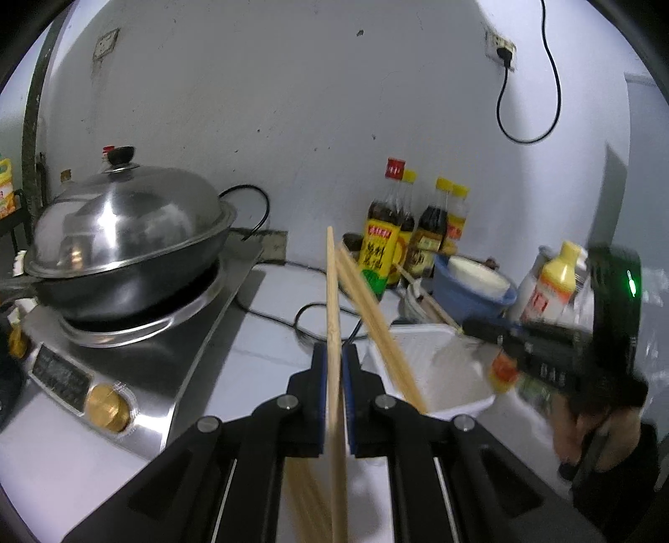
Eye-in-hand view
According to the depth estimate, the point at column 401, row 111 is 42 centimeters from the camera.
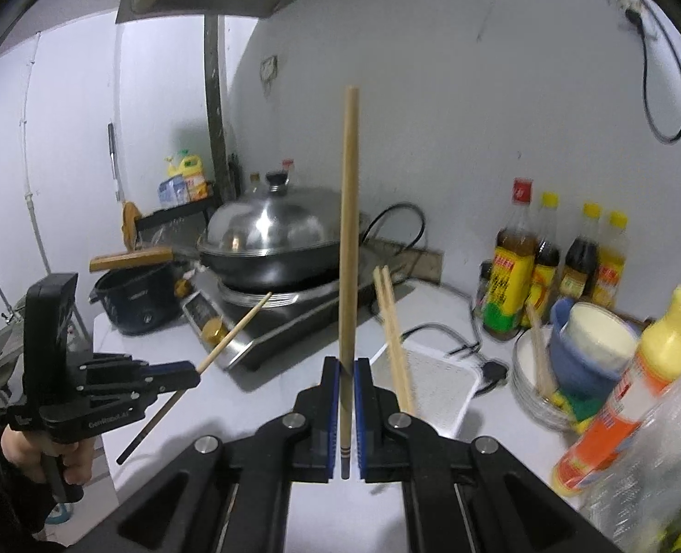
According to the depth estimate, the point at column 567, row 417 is 21 centimeters from the camera.
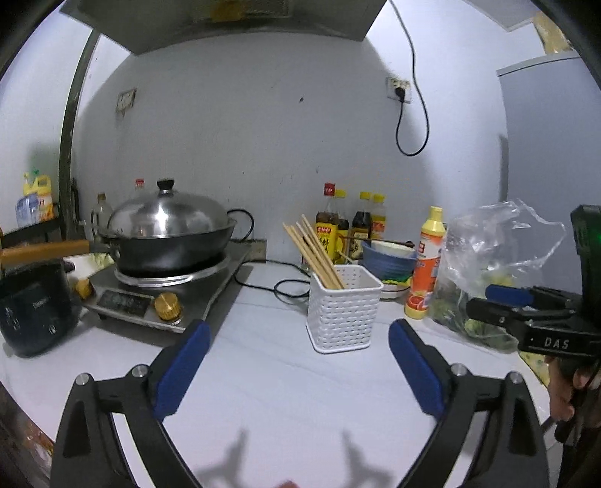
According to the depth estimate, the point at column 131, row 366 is 25 centimeters from the camera.
